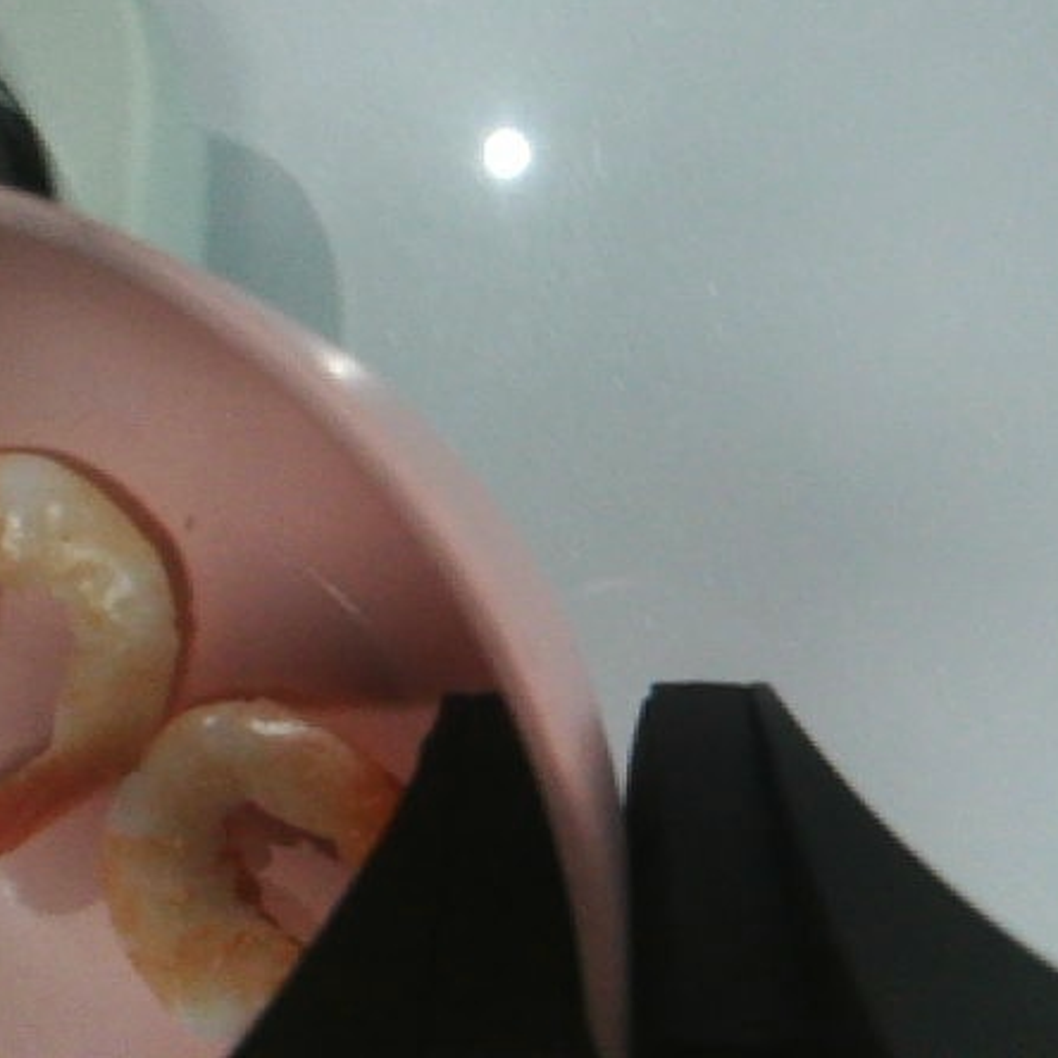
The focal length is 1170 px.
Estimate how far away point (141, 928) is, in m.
0.143
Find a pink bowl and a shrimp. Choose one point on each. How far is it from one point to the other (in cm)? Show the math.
Pink bowl: at (358, 575), depth ≈ 13.4 cm
Shrimp: at (210, 951), depth ≈ 14.0 cm
Gap across the image ≈ 4.9 cm
Depth gap = 14.0 - 13.4 = 0.6 cm
Total distance = √(gap across the image² + depth gap²) = √(4.9² + 0.6²) = 4.9 cm
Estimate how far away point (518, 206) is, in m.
0.299
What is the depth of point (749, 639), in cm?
26.8
